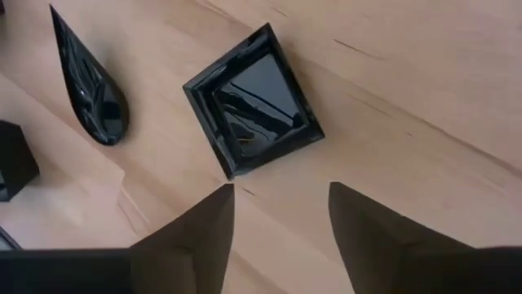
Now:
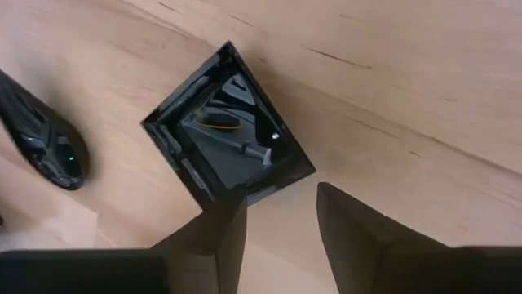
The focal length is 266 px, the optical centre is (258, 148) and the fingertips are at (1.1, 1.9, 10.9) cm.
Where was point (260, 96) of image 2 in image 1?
[287, 74]
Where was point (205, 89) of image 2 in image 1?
[241, 64]
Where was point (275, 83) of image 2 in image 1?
[300, 65]
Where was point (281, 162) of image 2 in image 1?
[296, 127]
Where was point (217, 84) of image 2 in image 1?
[252, 60]
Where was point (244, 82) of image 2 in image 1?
[274, 61]
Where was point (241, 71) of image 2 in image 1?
[274, 51]
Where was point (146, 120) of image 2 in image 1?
[186, 85]
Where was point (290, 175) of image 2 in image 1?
[303, 140]
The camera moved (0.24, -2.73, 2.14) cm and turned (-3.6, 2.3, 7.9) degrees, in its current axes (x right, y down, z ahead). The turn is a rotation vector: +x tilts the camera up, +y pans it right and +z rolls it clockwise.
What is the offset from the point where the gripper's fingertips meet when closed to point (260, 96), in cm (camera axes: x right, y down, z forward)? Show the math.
In image 1: (287, 74)
Lens distortion: small
Corrected for the turn = (287, 74) rotated by (3.6, -2.3, -7.9) degrees = (265, 53)
Shift in y = 53 - 96 = -43 px
Pixels from centre = 53 - 148 = -95 px
Depth = (focal length × move down - pixels from centre × move ahead) / shift = (266 × (-2.73) - (-95) × 2.14) / (-43) = (-726.18 - (-203.3)) / (-43) = -522.88 / (-43) = 12.2 cm
Right of the camera = (x - centre x) × depth / focal length = (260 - 258) × 12.2 / 266 = 0.1 cm
Down from the camera = (y - centre y) × depth / focal length = (96 - 148) × 12.2 / 266 = -2.4 cm
Offset = (right, down, depth) - fingertips = (0.1, -2.4, 12.2) - (1.1, 1.9, 10.9) = (-1.0, -4.3, 1.3) cm
Would the fingertips close on that exact spot? no
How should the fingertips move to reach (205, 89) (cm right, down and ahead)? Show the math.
In image 1: (241, 64)
Lens distortion: small
Corrected for the turn = (241, 64) rotated by (3.6, -2.3, -7.9) degrees = (217, 49)
Shift in y = 49 - 89 = -40 px
Pixels from centre = 49 - 148 = -99 px
Depth = (focal length × move down - pixels from centre × move ahead) / shift = (266 × (-2.73) - (-99) × 2.14) / (-40) = (-726.18 - (-211.86)) / (-40) = -514.32 / (-40) = 12.9 cm
Right of the camera = (x - centre x) × depth / focal length = (205 - 258) × 12.9 / 266 = -2.6 cm
Down from the camera = (y - centre y) × depth / focal length = (89 - 148) × 12.9 / 266 = -2.9 cm
Offset = (right, down, depth) - fingertips = (-2.6, -2.9, 12.9) - (1.1, 1.9, 10.9) = (-3.7, -4.8, 2.0) cm
Would the fingertips close on that exact spot? no
